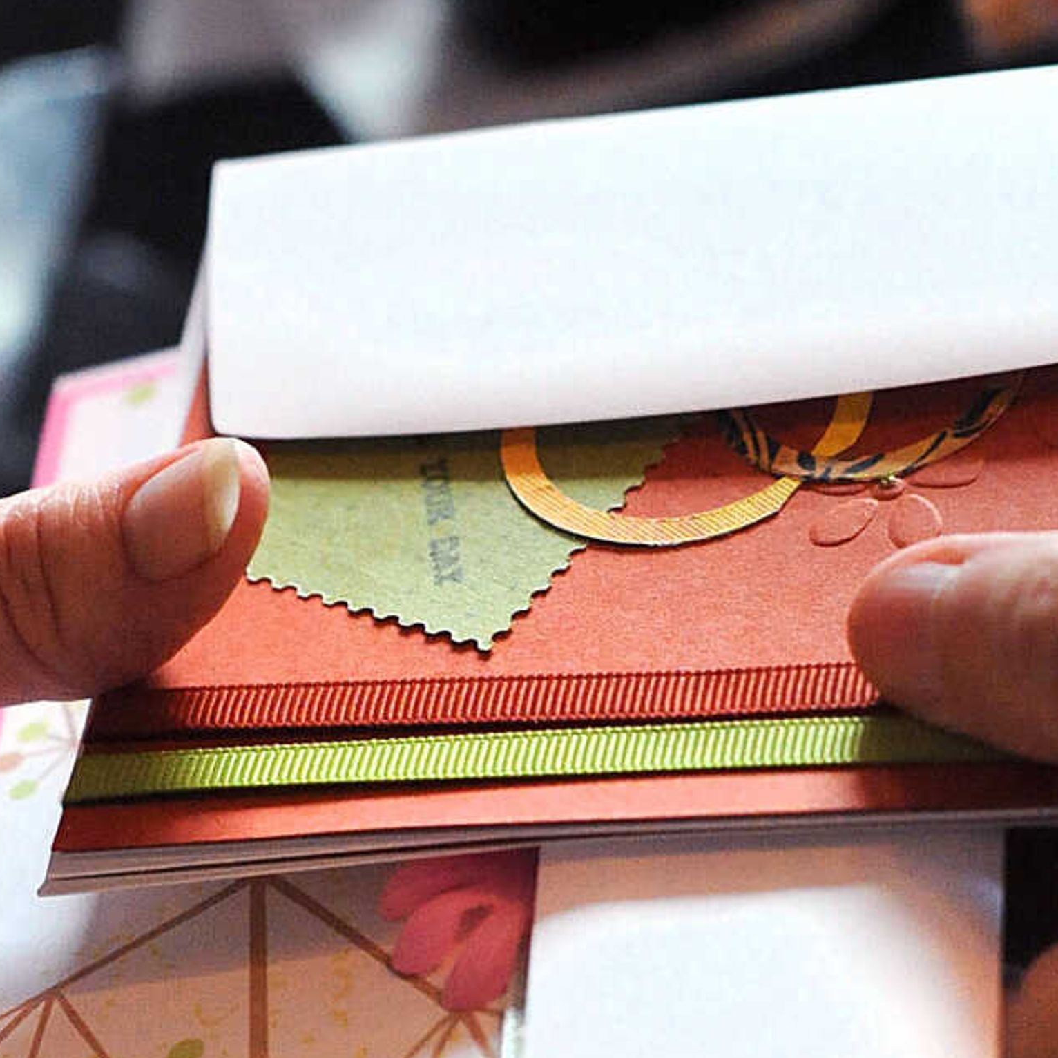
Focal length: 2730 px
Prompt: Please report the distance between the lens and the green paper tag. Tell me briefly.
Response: I'd estimate 27.4 centimeters.

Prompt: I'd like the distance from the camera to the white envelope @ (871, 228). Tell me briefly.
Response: 27.2 centimeters from the camera.

